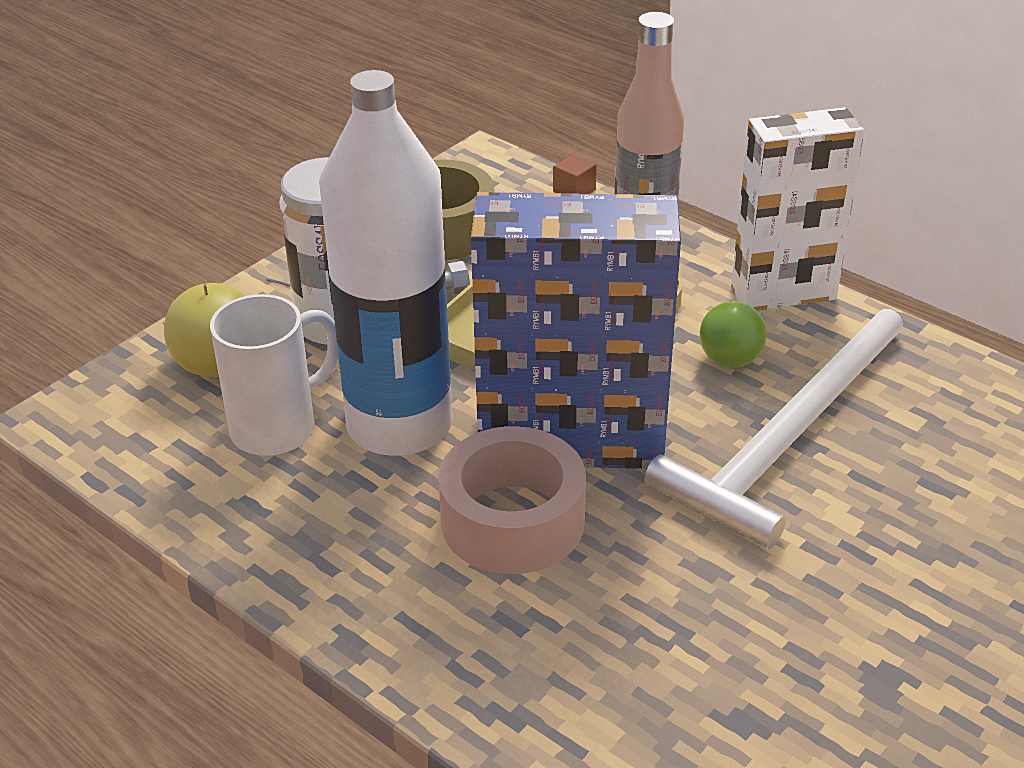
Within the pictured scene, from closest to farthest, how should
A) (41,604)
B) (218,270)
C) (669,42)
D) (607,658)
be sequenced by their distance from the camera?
(607,658)
(669,42)
(41,604)
(218,270)

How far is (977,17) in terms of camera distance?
2.483 m

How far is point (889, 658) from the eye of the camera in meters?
1.003

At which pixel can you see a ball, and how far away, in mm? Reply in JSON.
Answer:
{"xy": [732, 334], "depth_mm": 1210}

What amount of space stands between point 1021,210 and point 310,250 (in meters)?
1.789

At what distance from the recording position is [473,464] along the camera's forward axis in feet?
3.620

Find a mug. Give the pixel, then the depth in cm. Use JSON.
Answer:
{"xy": [268, 371], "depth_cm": 111.5}

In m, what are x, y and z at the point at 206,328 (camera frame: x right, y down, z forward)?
(-0.252, -0.046, 1.195)

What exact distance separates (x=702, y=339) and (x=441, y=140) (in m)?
2.225

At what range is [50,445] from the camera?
1181 millimetres

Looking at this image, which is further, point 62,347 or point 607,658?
point 62,347

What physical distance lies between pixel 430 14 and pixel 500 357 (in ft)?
9.707

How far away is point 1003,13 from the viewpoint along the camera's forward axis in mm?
2448

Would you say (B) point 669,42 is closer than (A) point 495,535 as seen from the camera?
No

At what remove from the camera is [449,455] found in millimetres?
1096

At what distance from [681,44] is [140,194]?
122.2 centimetres

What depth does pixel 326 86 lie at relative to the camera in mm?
3573

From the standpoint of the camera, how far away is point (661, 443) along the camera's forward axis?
113.3cm

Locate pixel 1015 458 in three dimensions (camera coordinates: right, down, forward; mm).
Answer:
(401, 59, 1157)
